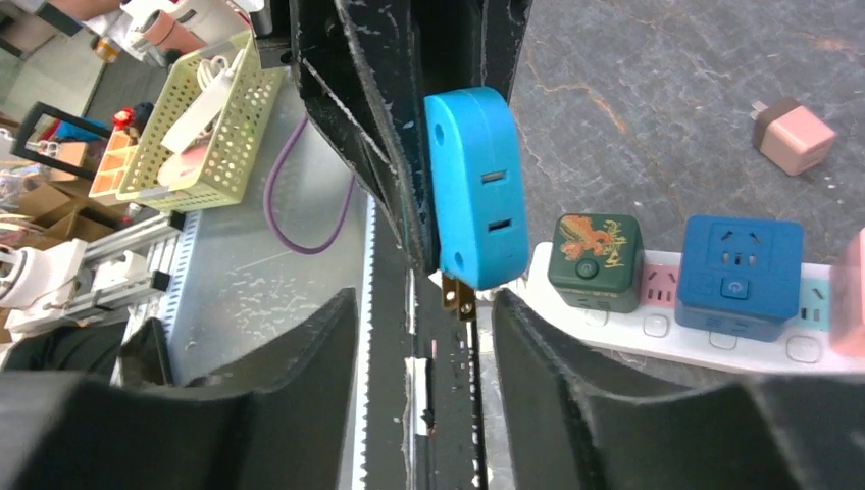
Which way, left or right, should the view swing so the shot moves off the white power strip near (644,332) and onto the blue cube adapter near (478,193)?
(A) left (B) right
A
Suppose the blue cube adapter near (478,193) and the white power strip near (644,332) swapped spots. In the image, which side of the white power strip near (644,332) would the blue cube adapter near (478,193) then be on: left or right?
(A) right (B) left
A
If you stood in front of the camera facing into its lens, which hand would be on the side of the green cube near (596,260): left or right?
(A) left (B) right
A
